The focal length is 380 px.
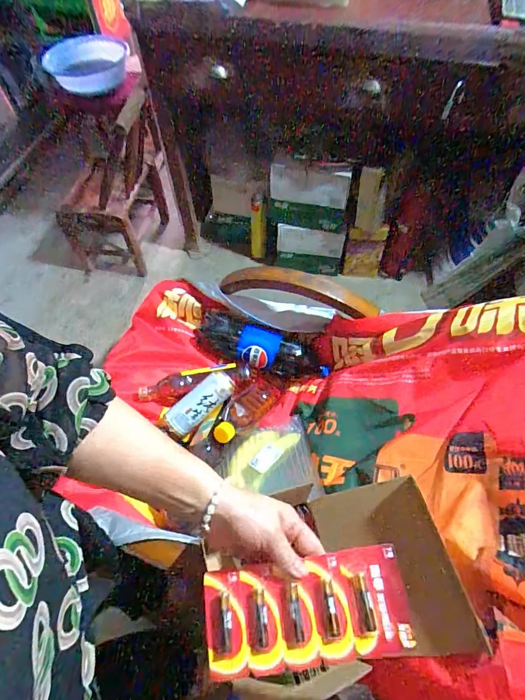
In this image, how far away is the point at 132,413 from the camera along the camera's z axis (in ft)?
1.128

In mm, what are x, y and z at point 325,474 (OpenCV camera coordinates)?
(110, 218, 659)

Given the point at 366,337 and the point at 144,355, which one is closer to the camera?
the point at 366,337

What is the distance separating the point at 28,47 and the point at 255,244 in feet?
3.328

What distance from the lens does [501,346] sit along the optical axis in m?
0.576

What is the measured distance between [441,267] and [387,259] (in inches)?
7.69

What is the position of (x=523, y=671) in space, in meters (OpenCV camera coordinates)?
(0.244, 0.301, 0.353)

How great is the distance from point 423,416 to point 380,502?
8.88 inches

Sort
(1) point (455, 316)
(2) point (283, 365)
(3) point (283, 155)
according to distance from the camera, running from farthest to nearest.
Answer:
(3) point (283, 155) > (2) point (283, 365) > (1) point (455, 316)

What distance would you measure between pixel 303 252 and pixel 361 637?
55.25 inches

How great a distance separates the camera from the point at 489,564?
429 mm

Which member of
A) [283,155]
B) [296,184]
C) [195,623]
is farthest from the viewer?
[296,184]

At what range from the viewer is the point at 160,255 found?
5.866 feet

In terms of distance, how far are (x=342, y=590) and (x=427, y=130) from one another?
970 mm

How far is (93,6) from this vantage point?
1181 millimetres

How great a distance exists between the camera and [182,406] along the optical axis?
30.51 inches

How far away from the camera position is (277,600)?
13.08 inches

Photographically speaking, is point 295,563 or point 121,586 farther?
point 121,586

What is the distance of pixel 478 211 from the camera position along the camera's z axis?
1119 mm

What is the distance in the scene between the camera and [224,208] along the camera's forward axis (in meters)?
1.490

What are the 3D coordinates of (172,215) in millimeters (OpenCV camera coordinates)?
(-381, -568, 1592)

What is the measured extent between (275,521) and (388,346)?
0.502 metres

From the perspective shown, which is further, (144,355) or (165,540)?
(144,355)
